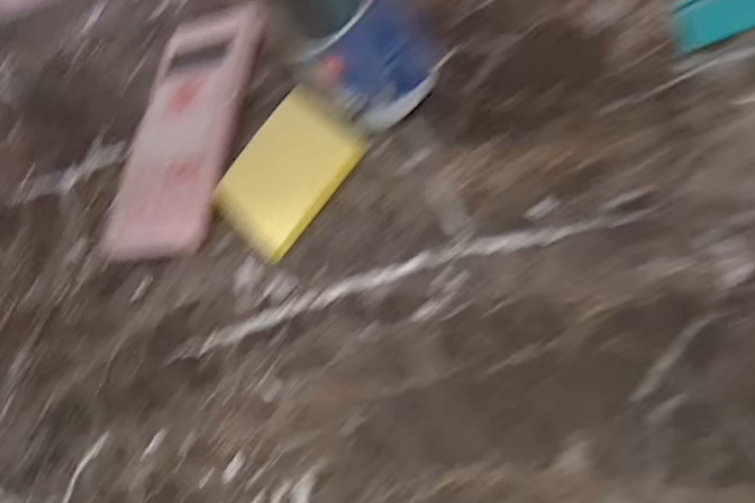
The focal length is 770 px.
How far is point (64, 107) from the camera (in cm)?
62.7
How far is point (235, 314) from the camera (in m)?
0.436
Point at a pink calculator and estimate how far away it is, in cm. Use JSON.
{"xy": [180, 145], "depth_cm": 49.8}
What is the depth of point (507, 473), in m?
0.319
